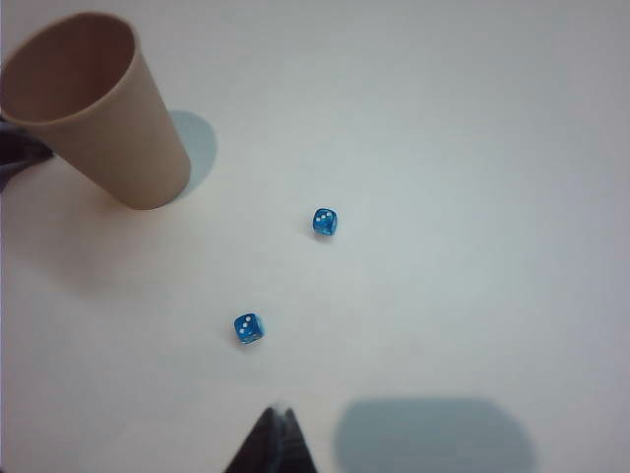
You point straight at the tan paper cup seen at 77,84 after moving 13.5cm to the left and 2.1cm up.
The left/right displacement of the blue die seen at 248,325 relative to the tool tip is 3.1cm to the left.
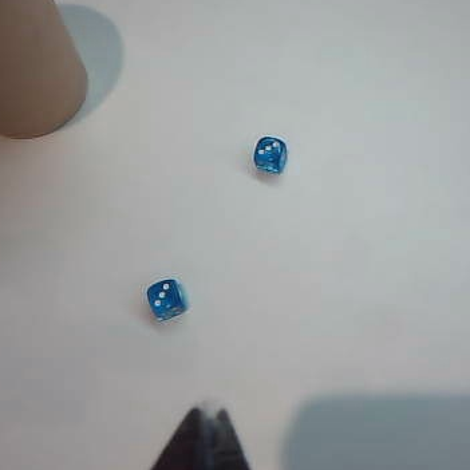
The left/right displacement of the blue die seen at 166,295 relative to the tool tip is 3.1cm to the left.
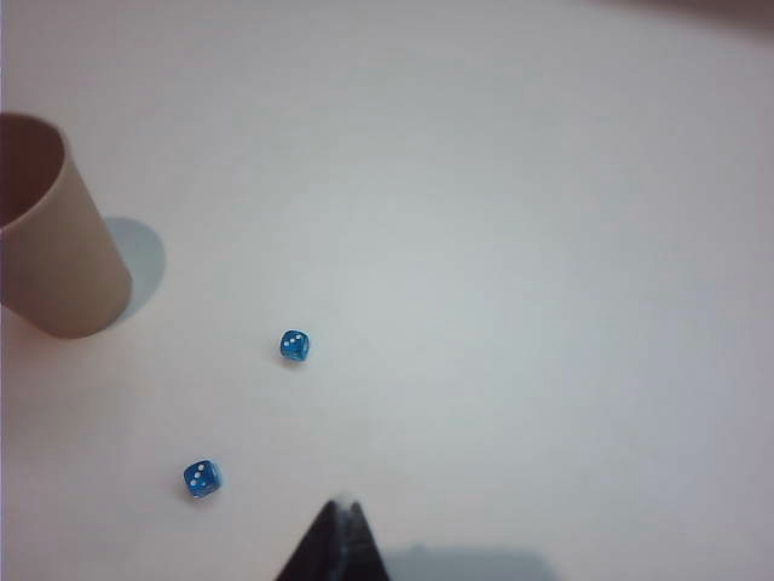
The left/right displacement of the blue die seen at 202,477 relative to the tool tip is 7.7cm to the left.
